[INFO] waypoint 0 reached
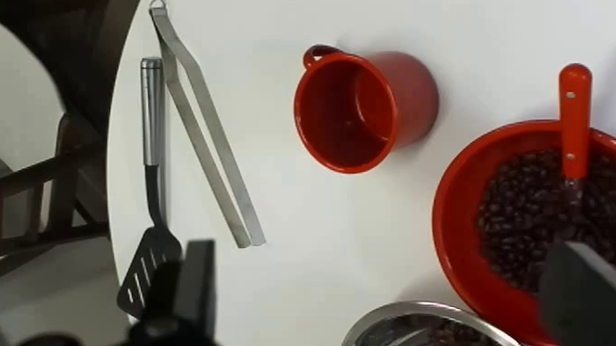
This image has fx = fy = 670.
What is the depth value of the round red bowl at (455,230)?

54.2cm

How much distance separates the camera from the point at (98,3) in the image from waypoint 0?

205.9cm

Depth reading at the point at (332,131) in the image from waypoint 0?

56.6cm

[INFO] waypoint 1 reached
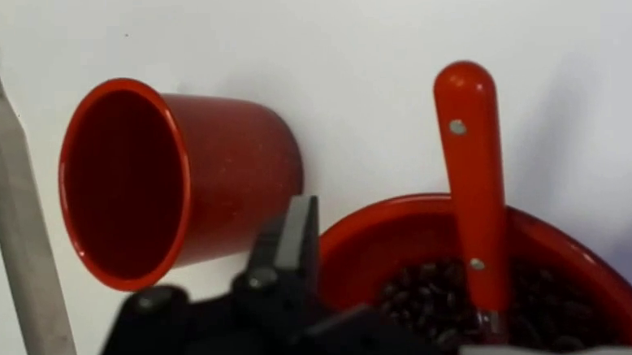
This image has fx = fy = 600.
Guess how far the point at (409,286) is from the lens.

26.9cm

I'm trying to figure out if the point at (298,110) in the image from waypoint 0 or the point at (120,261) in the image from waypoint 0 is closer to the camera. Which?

the point at (298,110) in the image from waypoint 0

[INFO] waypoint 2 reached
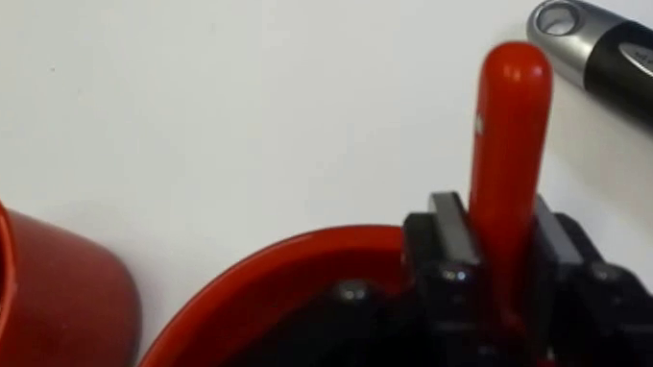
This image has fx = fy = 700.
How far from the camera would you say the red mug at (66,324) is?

24.6cm

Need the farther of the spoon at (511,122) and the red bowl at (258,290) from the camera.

the red bowl

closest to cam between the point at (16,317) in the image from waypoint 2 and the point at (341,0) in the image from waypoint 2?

the point at (16,317) in the image from waypoint 2

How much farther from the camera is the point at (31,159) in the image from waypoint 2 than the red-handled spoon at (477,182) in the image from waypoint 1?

17.2cm

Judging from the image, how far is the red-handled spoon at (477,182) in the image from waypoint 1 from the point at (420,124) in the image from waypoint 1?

8.7cm

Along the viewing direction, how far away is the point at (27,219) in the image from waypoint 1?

46.8cm

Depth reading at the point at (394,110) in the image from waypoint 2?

28.8cm

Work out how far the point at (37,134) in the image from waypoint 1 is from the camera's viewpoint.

46.7cm

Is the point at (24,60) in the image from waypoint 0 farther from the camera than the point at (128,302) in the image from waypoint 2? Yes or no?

yes

